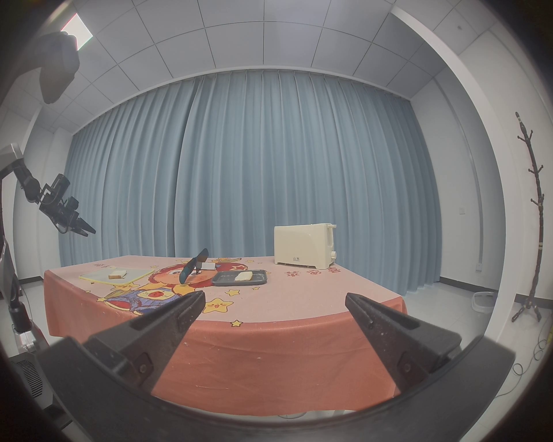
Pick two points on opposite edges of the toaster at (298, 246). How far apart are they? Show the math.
Physical span ≈ 23.2 cm
Edge pixels: (274, 246), (333, 246)
Span in pixels = 333 − 274 = 59 px
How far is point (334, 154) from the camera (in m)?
1.37
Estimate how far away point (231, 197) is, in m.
1.28
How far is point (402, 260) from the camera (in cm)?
137.3
